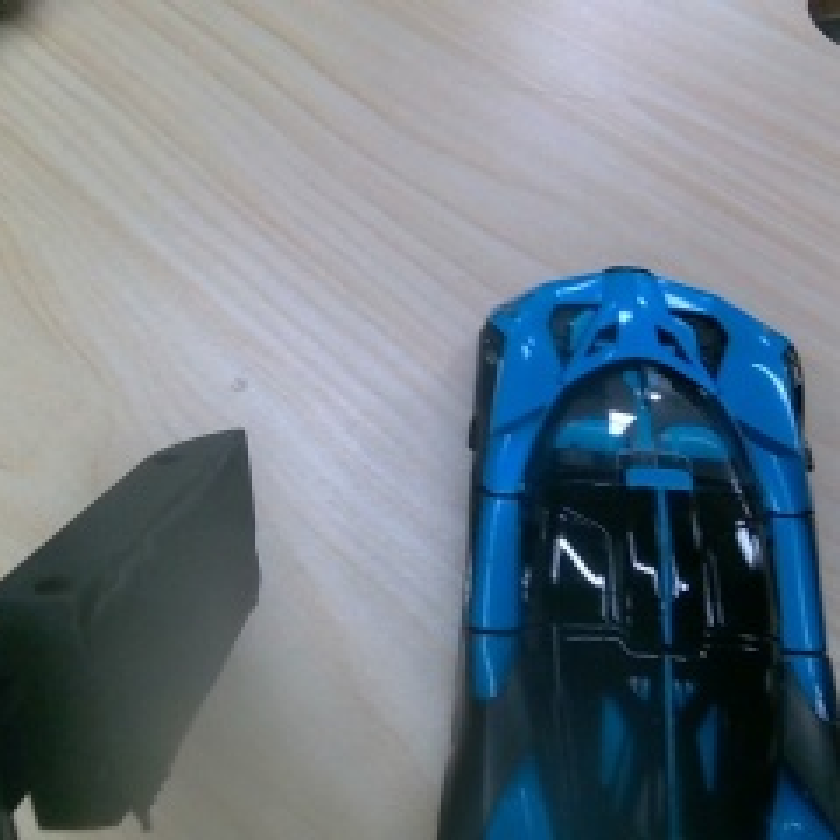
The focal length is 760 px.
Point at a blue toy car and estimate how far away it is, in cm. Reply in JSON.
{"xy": [649, 726], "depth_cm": 11.5}
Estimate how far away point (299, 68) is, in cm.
23.2
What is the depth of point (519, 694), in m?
0.120
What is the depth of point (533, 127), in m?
0.221
